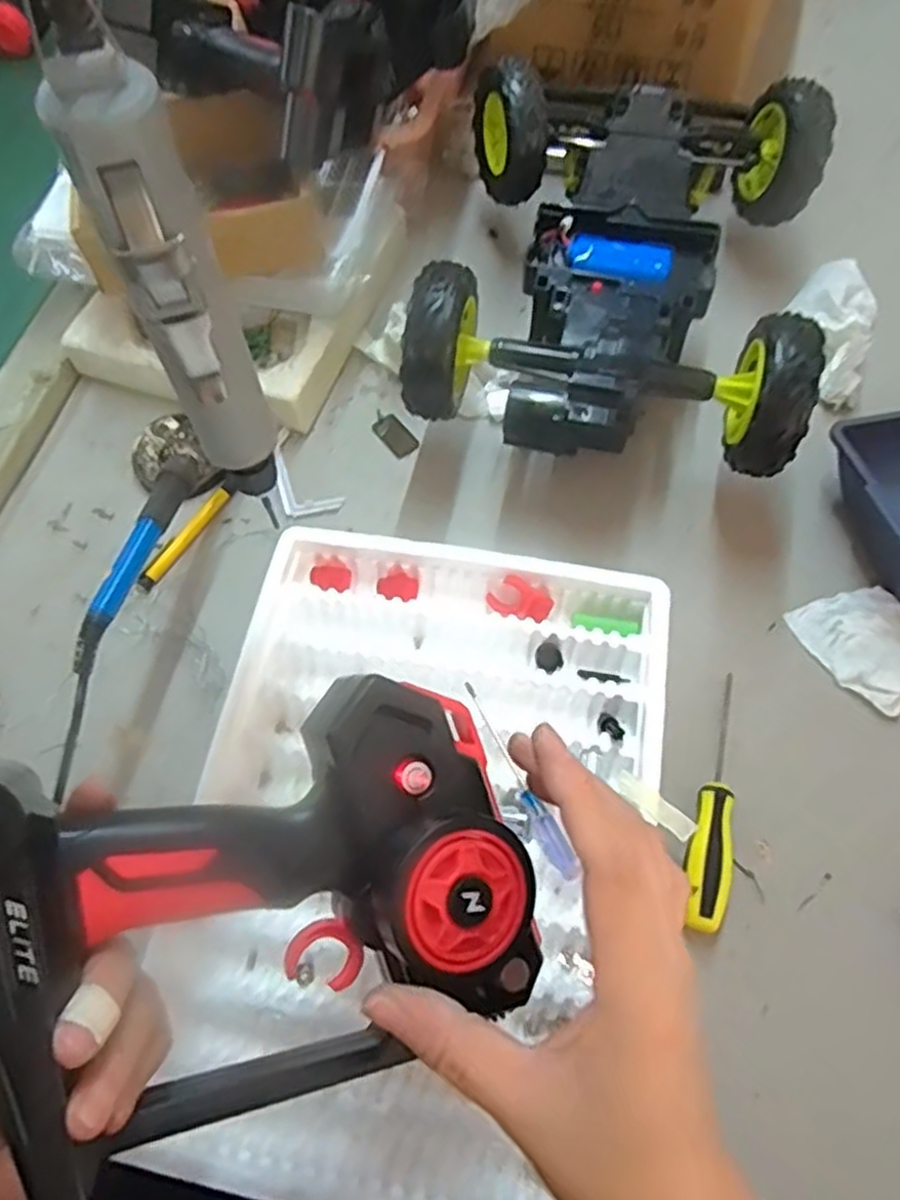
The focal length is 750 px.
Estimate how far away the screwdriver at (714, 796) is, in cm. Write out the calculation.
Edge pixels: (725, 677), (725, 915)
True size across the view: about 13.9 cm
Size in pixels = 915 - 677 = 238 px
Depth = focal length * true size / size in pixels = 750 * 13.9 / 238 = 43.8 cm
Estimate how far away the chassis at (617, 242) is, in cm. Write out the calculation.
Edge pixels: (401, 338), (825, 338)
True size across the view: about 29.8 cm
Size in pixels = 825 - 401 = 424 px
Depth = focal length * true size / size in pixels = 750 * 29.8 / 424 = 52.7 cm
